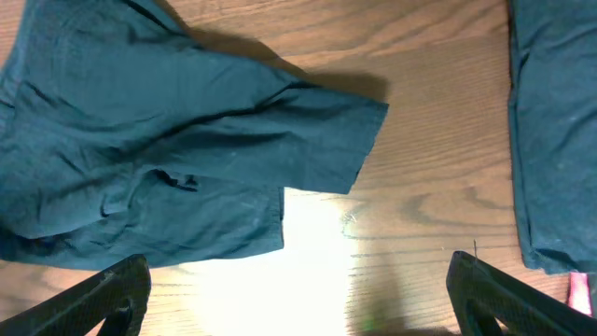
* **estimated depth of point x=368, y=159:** 383 millimeters
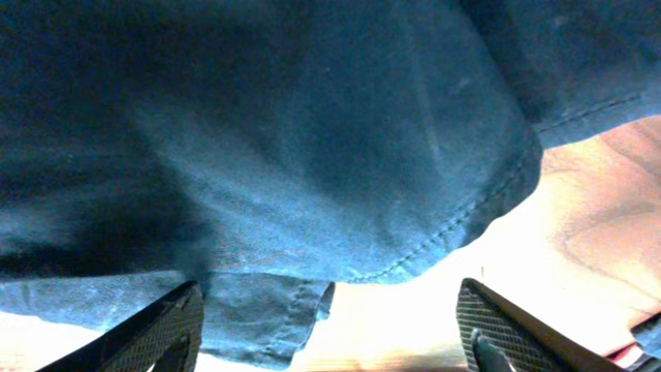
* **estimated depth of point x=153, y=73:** 76 millimeters
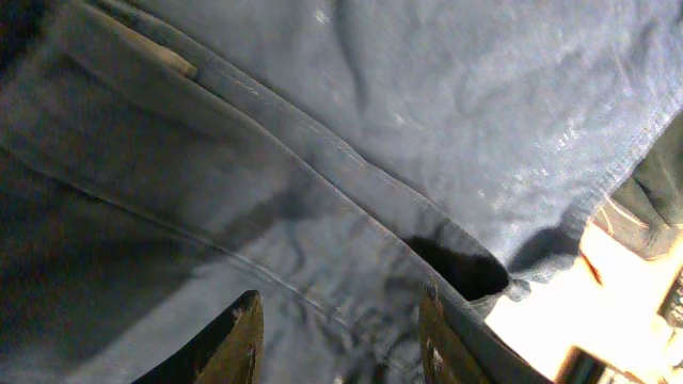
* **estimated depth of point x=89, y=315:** 138 millimeters
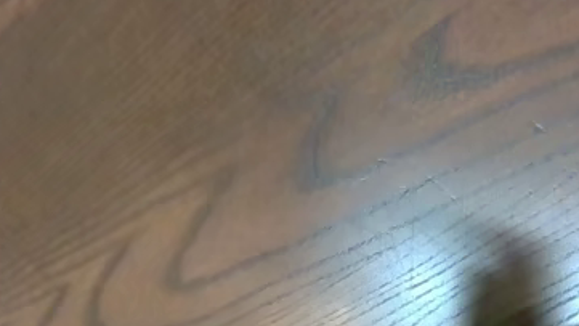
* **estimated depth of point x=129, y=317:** 411 millimeters
